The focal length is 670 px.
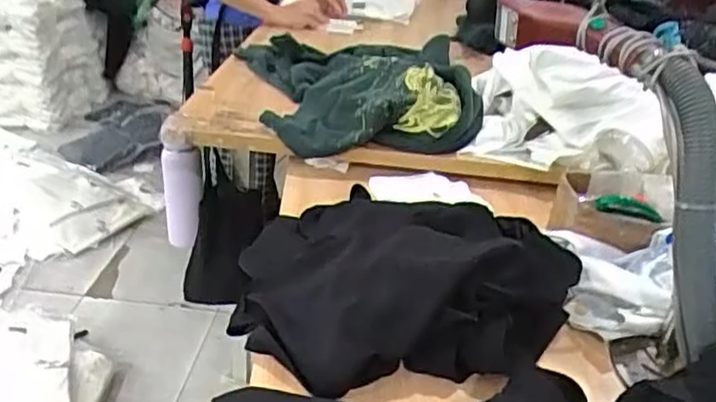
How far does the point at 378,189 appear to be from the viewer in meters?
1.119

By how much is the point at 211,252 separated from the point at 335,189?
38.6 centimetres

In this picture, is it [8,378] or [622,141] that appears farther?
[8,378]

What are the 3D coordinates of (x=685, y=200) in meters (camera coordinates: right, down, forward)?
(0.337, -0.001, 0.687)

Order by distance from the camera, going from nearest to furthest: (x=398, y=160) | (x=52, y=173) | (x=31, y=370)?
(x=398, y=160) < (x=31, y=370) < (x=52, y=173)

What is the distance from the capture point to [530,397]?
56.0 cm

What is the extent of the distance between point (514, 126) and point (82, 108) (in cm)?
190.4

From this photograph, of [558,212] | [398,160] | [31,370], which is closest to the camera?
[558,212]

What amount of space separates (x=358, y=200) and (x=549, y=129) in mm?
422

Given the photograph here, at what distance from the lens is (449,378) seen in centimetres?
70.1

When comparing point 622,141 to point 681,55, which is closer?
point 681,55

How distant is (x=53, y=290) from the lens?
185.3 centimetres

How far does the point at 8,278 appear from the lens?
1.856m

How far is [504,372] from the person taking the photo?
2.308 ft

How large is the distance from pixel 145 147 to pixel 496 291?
1.805 m

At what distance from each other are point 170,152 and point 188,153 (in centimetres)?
5.4

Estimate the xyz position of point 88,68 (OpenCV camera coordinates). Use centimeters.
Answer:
(-99.7, -49.0, 247.7)

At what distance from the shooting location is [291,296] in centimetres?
75.4

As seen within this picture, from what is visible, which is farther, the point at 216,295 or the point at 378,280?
the point at 216,295

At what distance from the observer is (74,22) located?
232.3 cm

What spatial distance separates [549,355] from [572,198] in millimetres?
274

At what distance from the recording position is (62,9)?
2.253m

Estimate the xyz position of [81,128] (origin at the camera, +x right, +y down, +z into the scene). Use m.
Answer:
(-1.078, -0.282, 2.614)
